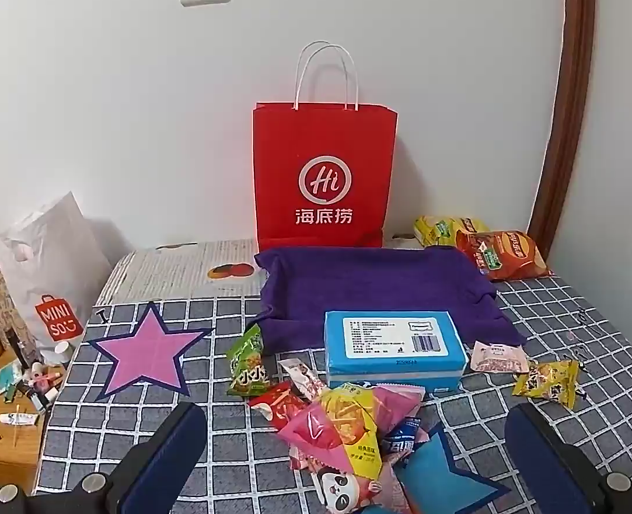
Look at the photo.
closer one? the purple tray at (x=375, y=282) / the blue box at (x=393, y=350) The blue box, by the look of it.
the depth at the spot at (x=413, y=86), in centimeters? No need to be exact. Approximately 63 cm.
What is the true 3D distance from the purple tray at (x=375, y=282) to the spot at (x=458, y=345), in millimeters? They're about 226 mm apart.
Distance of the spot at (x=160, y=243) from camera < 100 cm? yes
